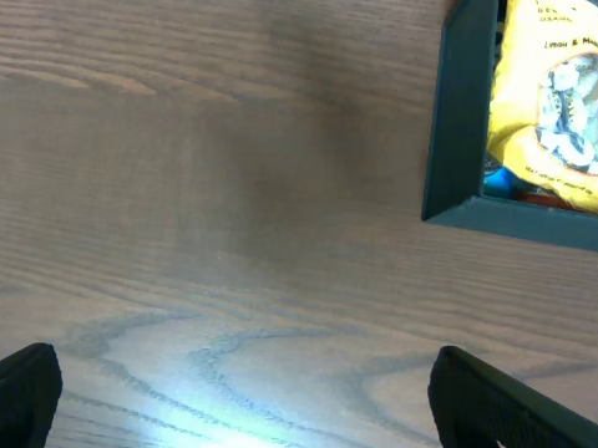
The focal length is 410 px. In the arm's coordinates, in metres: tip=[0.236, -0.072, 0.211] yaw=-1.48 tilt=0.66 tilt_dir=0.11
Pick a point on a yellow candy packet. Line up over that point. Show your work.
Yellow candy packet: at (563, 87)
Going straight down, the gripper lands at: (243, 327)
Gap right in the picture ~ 0.208 m
Gap up in the picture ~ 0.157 m
Picture right, in the arm's axes = (cos(yaw), sin(yaw)) = (cos(-1.48), sin(-1.48)) = (0.091, -0.996)
Picture up, in the arm's axes = (-sin(yaw), cos(yaw)) = (0.996, 0.091)
Move = gap right * picture right + gap up * picture up = 0.208 * (0.091, -0.996) + 0.157 * (0.996, 0.091) = (0.175, -0.193) m
Target = tip + move = (0.236, -0.072) + (0.175, -0.193) = (0.411, -0.265) m
Length of the move = sqrt(0.175**2 + (-0.193)**2) = 0.261 m
Already lined up (within 0.02 m)? 0.261 >= 0.02, so no
